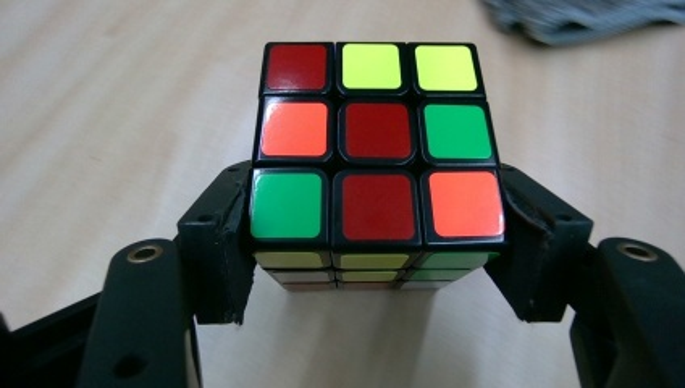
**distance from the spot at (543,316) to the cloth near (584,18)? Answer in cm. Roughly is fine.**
16 cm.

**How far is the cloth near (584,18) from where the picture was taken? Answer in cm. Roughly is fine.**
17 cm.

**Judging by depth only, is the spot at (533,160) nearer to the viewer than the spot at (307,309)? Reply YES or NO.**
NO.

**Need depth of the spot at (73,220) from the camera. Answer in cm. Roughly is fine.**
14 cm.

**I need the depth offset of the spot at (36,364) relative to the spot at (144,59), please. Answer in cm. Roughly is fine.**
-11 cm.

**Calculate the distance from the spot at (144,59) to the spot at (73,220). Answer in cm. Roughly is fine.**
8 cm.

